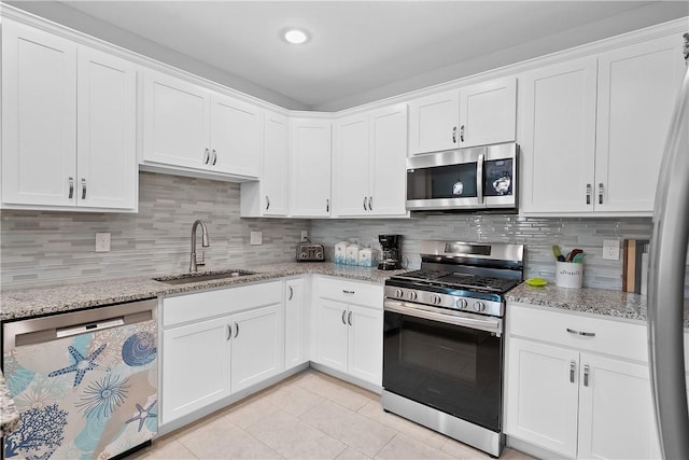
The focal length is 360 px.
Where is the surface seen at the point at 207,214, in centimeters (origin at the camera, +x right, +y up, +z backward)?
(-114, 13, -297)

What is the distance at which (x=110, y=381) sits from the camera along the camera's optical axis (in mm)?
1869

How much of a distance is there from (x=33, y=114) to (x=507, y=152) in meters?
2.69

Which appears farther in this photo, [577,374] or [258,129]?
[258,129]

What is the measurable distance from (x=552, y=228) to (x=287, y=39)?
2283 mm

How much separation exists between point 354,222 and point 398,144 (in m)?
0.95

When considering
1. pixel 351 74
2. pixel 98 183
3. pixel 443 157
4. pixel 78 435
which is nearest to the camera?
pixel 78 435

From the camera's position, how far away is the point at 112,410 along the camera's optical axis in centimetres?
188

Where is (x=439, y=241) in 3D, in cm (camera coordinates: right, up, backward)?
(78, -10, -293)

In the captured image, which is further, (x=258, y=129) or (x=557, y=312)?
(x=258, y=129)

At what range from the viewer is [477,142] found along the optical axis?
2.46m

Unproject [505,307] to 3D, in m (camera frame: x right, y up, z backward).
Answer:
(0.92, -0.44, -2.04)

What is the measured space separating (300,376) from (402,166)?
76.1 inches

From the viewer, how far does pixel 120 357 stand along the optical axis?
6.27ft

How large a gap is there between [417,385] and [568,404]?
857 millimetres

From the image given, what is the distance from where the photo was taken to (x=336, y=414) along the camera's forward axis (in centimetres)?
245

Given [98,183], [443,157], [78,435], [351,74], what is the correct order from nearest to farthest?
[78,435] → [98,183] → [443,157] → [351,74]

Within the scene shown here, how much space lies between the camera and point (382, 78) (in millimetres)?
3209

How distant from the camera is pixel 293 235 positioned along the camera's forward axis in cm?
372

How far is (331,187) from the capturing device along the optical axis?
3297 mm

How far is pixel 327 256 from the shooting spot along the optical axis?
3734 mm

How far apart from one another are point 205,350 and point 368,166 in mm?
1879
